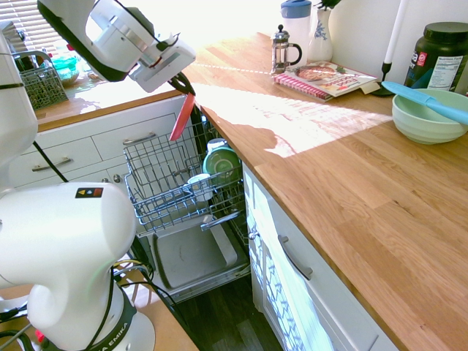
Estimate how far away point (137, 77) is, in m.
0.848
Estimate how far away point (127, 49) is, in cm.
65.6
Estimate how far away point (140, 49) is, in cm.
67.3
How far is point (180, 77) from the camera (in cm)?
86.9
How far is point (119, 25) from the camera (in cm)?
64.1
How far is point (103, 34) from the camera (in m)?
0.653
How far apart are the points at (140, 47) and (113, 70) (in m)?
0.082
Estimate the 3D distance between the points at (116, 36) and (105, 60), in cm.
6.4
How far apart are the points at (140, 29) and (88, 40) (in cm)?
14.4
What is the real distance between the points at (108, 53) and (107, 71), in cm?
3.9
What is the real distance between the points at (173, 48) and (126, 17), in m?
0.157
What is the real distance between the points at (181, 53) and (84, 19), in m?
0.331
